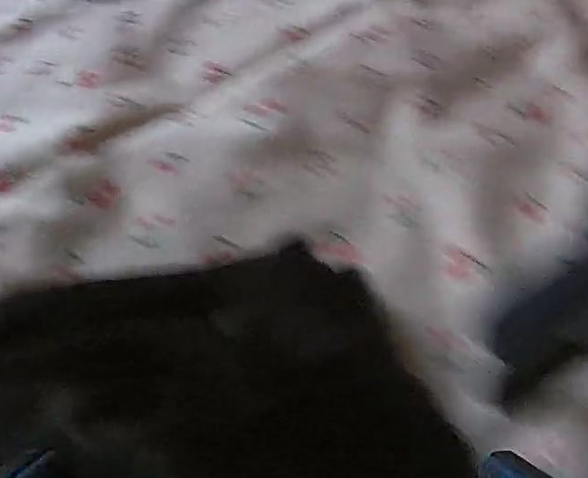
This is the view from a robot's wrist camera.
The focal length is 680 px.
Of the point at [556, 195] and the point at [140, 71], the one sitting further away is the point at [140, 71].
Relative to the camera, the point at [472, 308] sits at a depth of 22.6 cm.
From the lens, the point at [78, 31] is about 33.1 cm away.
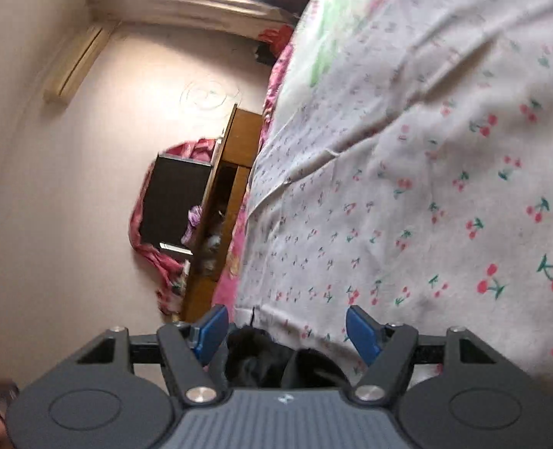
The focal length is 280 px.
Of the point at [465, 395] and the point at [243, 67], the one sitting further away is the point at [243, 67].
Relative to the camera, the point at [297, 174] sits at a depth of 37.5 cm.
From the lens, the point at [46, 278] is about 153.4 cm away.
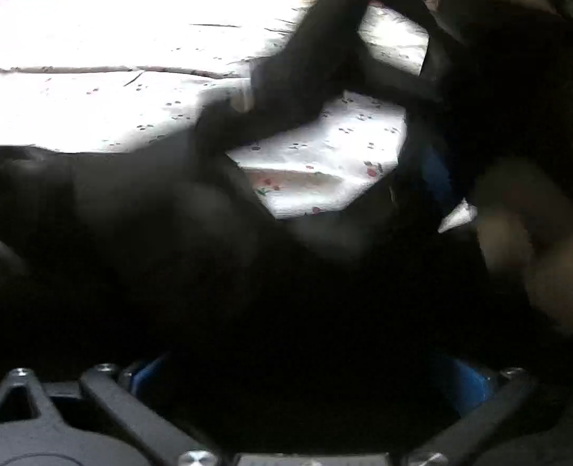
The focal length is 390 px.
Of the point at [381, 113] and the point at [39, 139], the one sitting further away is the point at [381, 113].
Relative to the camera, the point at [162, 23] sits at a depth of 47.8 cm.
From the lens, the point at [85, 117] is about 25.6 cm away.
